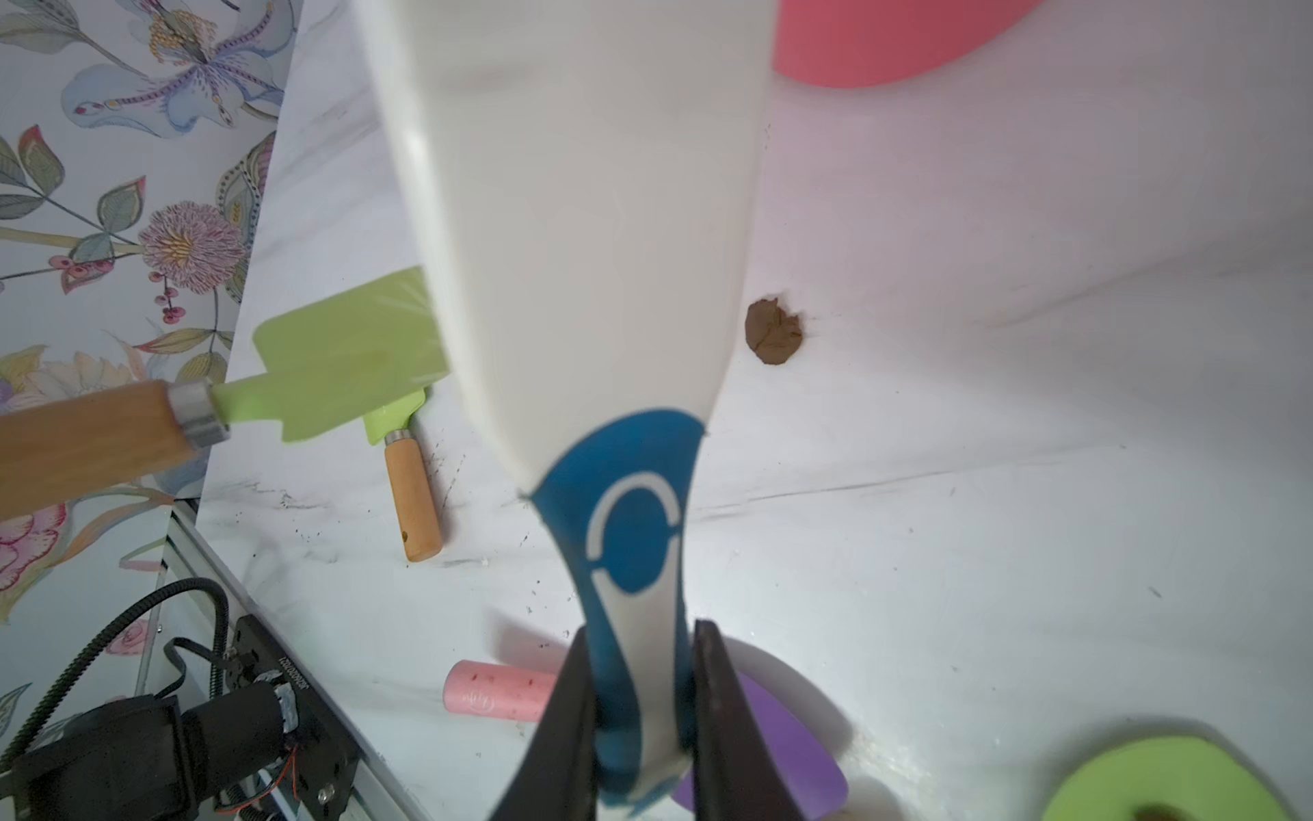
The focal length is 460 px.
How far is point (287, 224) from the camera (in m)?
0.455
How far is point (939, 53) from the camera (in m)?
0.194
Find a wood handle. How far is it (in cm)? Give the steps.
Location: (417, 514)
Opposite edges: (401, 438), (426, 558)
Size in the image = √((426 - 401)² + (558 - 438)²) = 123 px
Physical size ≈ 8.1 cm
Depth = focal length · physical size / size in the image = 460 · 8.1 / 123 = 30.3 cm
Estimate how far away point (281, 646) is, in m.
0.416
